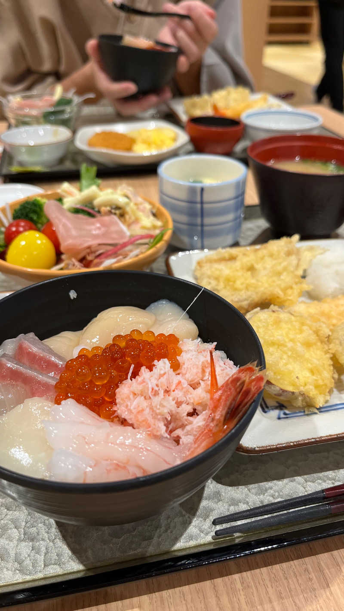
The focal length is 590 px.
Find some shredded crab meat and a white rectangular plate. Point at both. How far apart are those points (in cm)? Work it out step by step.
Shredded crab meat: at (173, 393), depth ~ 32.7 cm
White rectangular plate: at (183, 116), depth ~ 83.1 cm
Difference across the image ~ 31.5 cm
Depth difference = 83.1 - 32.7 = 50.4 cm
Straight-line distance = sqrt(difference across the image**2 + depth difference**2) = sqrt(31.5**2 + 50.4**2) = 59.4 cm
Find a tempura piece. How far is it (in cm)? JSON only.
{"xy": [258, 273], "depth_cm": 46.9}
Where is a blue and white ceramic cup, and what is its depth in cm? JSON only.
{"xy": [203, 198], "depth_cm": 51.5}
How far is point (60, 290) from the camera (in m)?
0.377
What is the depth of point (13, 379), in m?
0.346
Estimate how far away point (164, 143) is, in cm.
72.5
